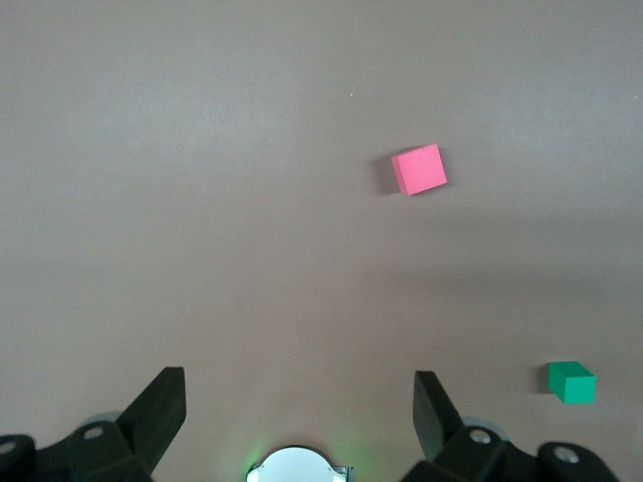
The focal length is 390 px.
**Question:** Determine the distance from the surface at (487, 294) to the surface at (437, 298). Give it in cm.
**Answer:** About 8.6 centimetres.

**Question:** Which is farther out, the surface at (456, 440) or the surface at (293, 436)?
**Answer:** The surface at (293, 436).

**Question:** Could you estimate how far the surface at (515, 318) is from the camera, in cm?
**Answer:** About 67.2 centimetres.

